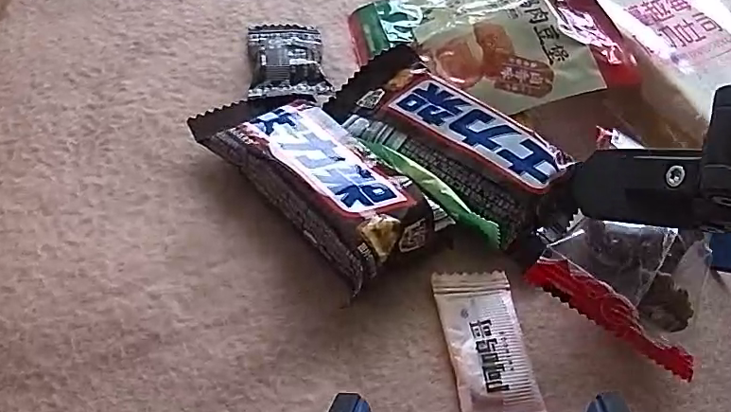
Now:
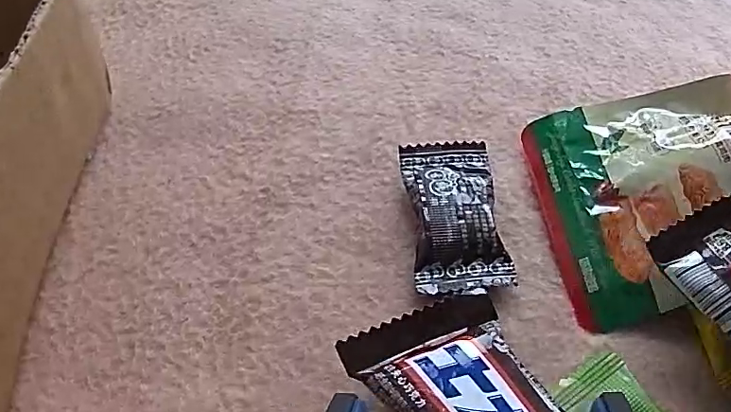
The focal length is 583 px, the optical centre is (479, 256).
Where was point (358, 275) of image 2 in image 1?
[204, 100]
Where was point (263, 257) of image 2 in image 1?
[128, 87]
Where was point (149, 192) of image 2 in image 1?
[40, 47]
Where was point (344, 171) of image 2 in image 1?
[202, 32]
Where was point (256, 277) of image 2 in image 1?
[120, 101]
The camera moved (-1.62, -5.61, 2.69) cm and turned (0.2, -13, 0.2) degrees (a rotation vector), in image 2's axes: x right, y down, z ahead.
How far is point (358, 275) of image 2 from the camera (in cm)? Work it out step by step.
Match in image 1: (204, 100)
Lens distortion: too large to triangulate
Depth by eye ≈ 16.1 cm
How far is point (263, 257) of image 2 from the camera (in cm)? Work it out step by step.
Match in image 1: (128, 87)
Lens distortion: too large to triangulate
Depth by eye ≈ 15.9 cm
